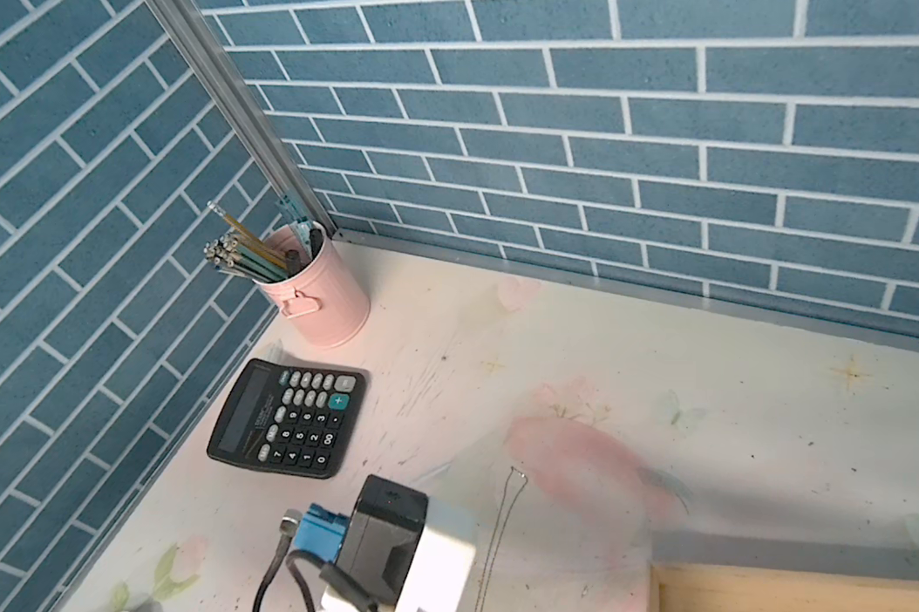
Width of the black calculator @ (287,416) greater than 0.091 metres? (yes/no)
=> Yes.
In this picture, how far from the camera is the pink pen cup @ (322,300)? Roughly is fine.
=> 0.66 metres.
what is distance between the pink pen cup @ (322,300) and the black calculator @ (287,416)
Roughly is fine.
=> 0.13 metres.
